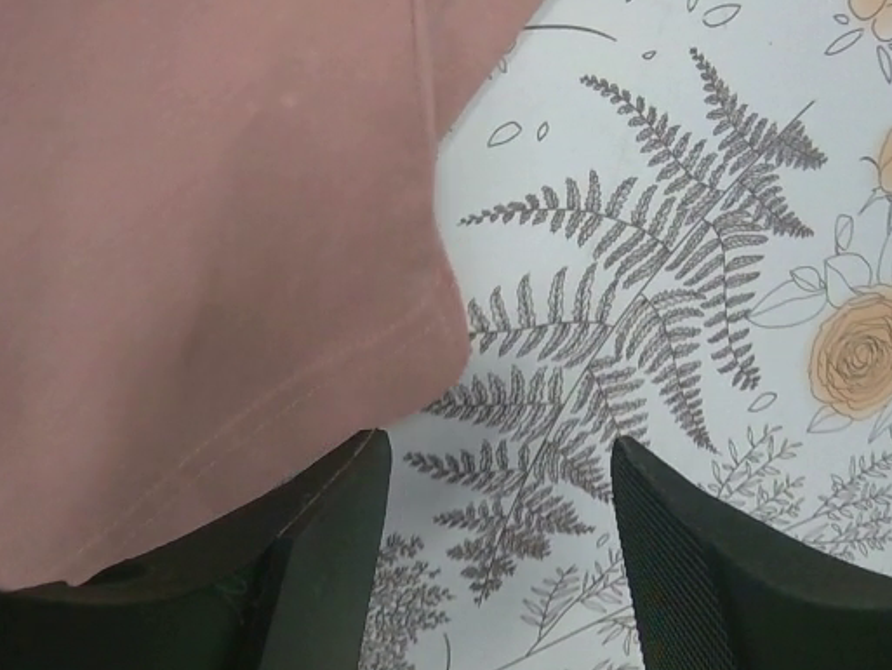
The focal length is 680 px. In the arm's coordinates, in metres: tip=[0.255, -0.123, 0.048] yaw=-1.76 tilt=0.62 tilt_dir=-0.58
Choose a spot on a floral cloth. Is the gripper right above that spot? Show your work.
Floral cloth: pixel (755, 188)
Going straight down, the gripper lands at: (465, 399)
Gap right in the image ≈ 0.078 m
Gap up in the image ≈ 0.053 m
Image right, in the arm's axes = (cos(yaw), sin(yaw)) = (cos(-1.76), sin(-1.76)) = (-0.188, -0.982)
Image up, in the arm's axes = (-sin(yaw), cos(yaw)) = (0.982, -0.188)
Move = gap right × image right + gap up × image up = 0.078 × (-0.188, -0.982) + 0.053 × (0.982, -0.188) = (0.037, -0.087) m
Target = tip + move = (0.255, -0.123) + (0.037, -0.087) = (0.292, -0.210) m
Distance to move = √(0.037² + (-0.087)²) = 0.095 m
Lined up (within 0.02 m)? 0.095 ≥ 0.02, so no
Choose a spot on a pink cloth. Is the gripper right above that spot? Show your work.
Pink cloth: pixel (207, 289)
Going straight down, the gripper lands at: (465, 399)
Gap right in the image ≈ -0.057 m
Gap up in the image ≈ 0.034 m
Image right, in the arm's axes = (cos(yaw), sin(yaw)) = (cos(-1.76), sin(-1.76)) = (-0.188, -0.982)
Image up, in the arm's axes = (-sin(yaw), cos(yaw)) = (0.982, -0.188)
Move = gap right × image right + gap up × image up = -0.057 × (-0.188, -0.982) + 0.034 × (0.982, -0.188) = (0.044, 0.050) m
Target = tip + move = (0.255, -0.123) + (0.044, 0.050) = (0.299, -0.073) m
Distance to move = √(0.044² + 0.050²) = 0.067 m
Lined up (within 0.02 m)? 0.067 ≥ 0.02, so no
